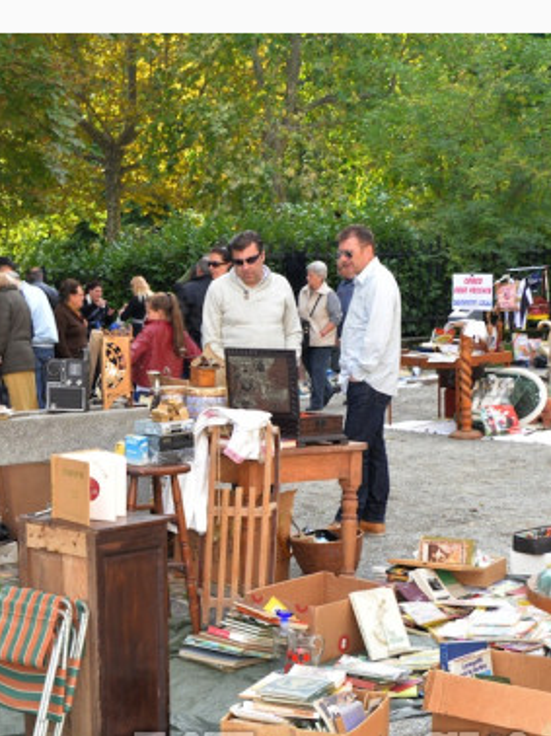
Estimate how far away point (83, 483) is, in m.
5.10
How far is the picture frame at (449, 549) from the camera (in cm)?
744.1
